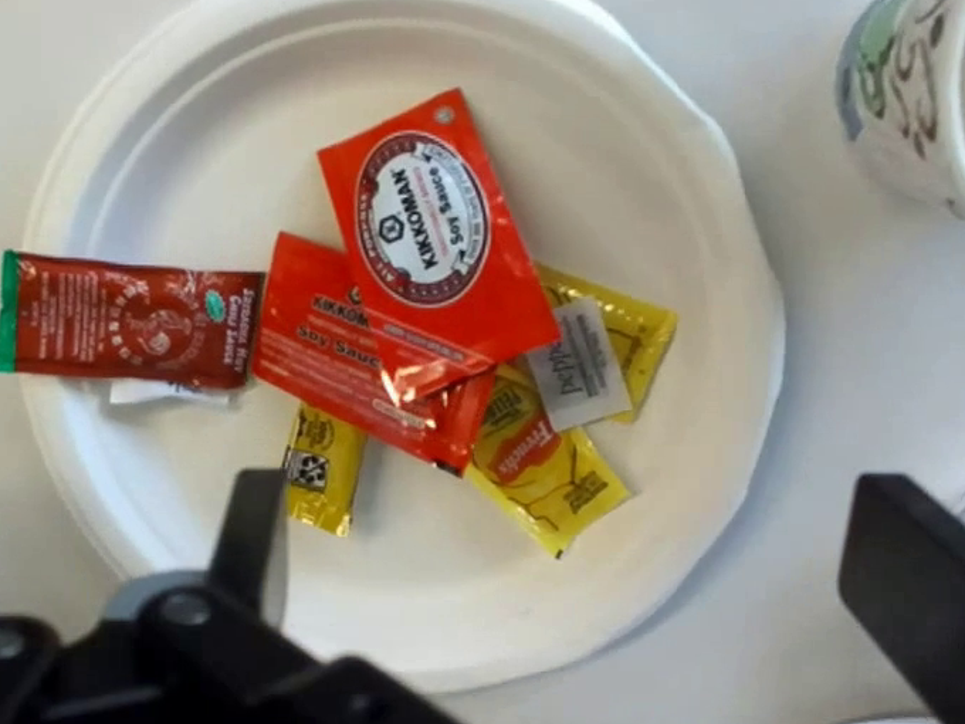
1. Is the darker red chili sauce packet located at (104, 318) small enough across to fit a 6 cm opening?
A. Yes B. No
A
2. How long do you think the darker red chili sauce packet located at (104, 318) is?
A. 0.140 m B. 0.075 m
B
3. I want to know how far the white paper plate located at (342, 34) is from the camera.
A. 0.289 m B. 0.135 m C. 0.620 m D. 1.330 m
A
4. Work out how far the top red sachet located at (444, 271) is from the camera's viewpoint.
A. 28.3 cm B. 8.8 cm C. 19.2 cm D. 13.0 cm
A
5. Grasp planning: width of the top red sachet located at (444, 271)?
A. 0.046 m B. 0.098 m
A
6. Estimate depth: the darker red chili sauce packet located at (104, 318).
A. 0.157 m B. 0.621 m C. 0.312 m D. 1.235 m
C
